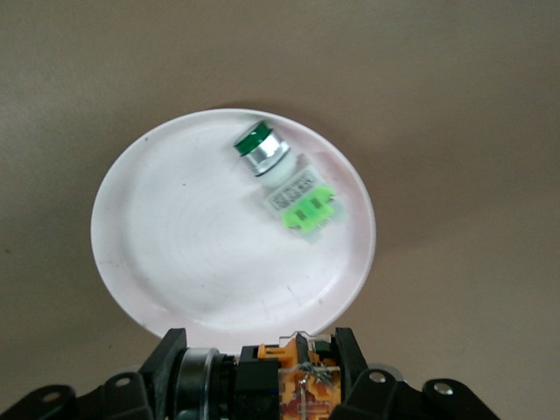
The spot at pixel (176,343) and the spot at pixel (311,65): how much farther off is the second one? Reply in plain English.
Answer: Estimated 5.8 cm.
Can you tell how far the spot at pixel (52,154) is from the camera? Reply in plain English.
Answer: About 20.9 cm from the camera.
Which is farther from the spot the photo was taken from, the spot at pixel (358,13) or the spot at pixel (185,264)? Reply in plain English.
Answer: My answer is the spot at pixel (185,264).
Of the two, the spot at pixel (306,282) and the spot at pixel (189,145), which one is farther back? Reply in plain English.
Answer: I think the spot at pixel (306,282).
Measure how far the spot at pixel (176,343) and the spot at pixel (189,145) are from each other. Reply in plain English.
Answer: ~11.9 cm
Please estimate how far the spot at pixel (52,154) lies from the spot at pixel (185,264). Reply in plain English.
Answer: That's roughly 11.0 cm.
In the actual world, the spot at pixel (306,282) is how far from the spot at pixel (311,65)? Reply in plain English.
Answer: Roughly 15.3 cm in a straight line.
